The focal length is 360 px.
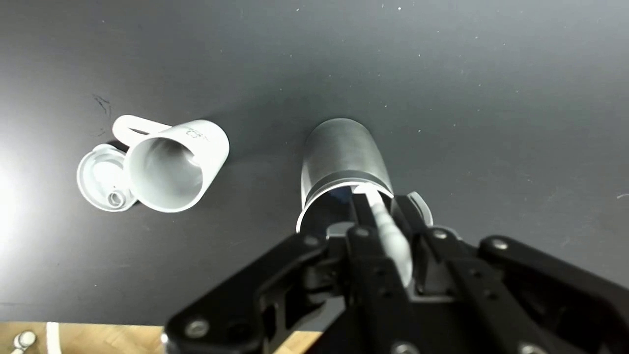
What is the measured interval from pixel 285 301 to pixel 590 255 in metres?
0.602

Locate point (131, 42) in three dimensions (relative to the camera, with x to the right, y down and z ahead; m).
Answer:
(-0.227, -0.168, 0.444)

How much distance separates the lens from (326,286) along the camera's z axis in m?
0.122

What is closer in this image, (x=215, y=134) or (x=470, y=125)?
(x=215, y=134)

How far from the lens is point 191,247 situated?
54.3 cm

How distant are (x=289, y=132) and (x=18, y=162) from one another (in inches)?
14.99

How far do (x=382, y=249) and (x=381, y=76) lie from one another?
373 mm

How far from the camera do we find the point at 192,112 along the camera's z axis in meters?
0.473

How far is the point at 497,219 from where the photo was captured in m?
0.517

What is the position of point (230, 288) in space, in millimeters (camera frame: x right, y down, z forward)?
(-23, 29, 96)

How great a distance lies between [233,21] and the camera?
43.4cm

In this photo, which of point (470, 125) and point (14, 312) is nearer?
point (470, 125)

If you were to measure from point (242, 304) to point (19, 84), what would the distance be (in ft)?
1.781

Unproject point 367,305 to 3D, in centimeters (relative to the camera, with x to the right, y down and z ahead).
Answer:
(1.2, 3.0, 8.5)

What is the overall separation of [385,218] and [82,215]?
0.531 metres

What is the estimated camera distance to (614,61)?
1.444 ft

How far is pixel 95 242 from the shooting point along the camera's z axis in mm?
544

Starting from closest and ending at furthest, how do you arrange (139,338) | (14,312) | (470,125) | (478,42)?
(478,42) < (470,125) < (14,312) < (139,338)

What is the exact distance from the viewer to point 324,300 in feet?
0.406

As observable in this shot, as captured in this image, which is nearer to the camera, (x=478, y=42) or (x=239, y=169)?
(x=478, y=42)

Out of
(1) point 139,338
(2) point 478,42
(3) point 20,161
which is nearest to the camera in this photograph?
(2) point 478,42

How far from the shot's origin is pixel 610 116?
46.3 centimetres

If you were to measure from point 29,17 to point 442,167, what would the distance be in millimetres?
551
